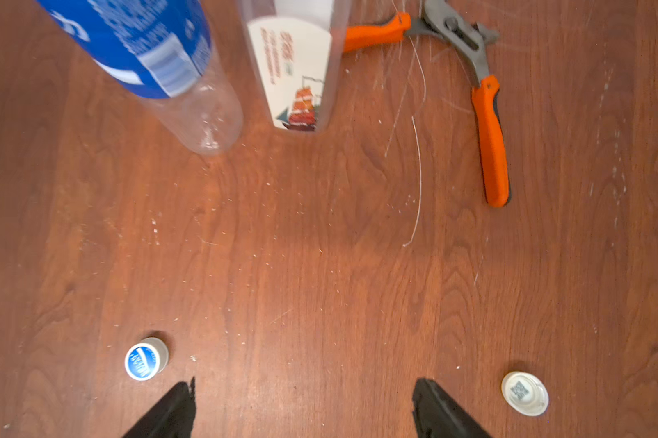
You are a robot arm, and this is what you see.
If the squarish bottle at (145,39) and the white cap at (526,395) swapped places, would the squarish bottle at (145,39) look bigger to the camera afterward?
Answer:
no
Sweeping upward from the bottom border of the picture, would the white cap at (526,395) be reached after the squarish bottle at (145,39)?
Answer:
no
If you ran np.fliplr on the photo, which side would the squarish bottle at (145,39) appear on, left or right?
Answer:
right
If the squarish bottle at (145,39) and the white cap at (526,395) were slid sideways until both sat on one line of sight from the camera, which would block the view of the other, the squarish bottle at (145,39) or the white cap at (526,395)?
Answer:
the squarish bottle
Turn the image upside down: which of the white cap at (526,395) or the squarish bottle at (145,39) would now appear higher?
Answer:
the white cap
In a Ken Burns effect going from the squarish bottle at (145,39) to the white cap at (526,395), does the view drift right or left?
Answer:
right
